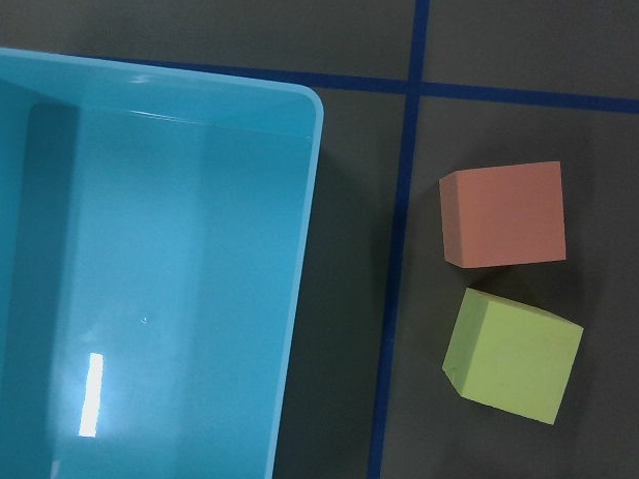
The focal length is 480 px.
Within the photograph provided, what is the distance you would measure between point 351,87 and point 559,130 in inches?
6.00

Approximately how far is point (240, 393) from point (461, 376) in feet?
0.539

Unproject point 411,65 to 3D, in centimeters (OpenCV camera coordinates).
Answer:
(6.7, -12.6, 35.0)

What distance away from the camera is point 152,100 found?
32.6 centimetres

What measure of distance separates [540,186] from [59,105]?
1.132 feet

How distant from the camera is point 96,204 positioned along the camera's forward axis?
36.8 centimetres

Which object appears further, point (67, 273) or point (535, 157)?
point (67, 273)

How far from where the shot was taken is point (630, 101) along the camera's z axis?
0.341 meters

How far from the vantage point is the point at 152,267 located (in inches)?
14.44

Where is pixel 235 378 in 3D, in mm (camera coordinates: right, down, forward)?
(-64, 106, 366)

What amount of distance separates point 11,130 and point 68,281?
0.388 ft

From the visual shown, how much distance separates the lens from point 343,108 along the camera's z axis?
35.5 centimetres

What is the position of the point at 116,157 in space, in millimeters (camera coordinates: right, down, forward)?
(-153, -62, 365)

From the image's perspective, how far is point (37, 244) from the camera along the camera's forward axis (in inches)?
14.62

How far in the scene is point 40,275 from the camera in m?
0.372

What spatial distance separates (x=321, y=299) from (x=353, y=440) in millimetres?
110

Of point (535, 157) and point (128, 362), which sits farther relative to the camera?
point (128, 362)

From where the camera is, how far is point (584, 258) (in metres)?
0.348

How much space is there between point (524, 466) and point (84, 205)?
0.386 metres

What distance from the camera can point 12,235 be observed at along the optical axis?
369 mm

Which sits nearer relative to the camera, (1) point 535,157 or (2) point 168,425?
(1) point 535,157
